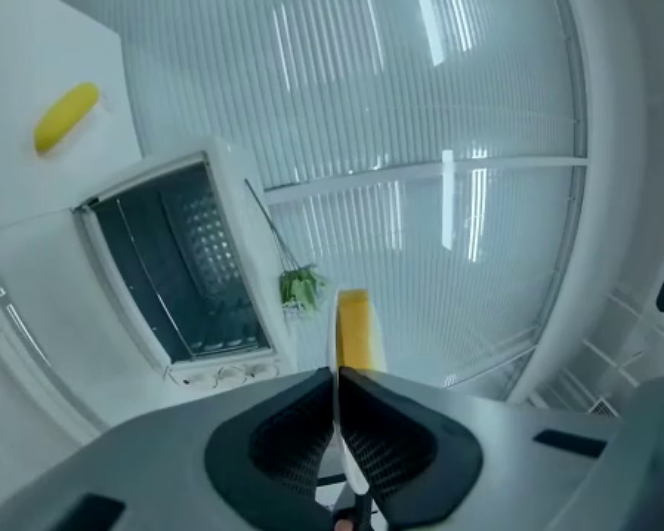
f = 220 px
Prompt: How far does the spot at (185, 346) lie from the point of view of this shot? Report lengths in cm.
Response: 36.2 cm

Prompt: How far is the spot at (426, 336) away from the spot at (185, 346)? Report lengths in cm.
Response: 83.3 cm

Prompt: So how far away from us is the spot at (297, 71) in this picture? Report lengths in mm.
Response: 409 mm

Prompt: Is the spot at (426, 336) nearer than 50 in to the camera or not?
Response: Yes

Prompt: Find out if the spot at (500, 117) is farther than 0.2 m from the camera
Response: Yes

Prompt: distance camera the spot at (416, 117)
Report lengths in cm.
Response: 49.3 cm

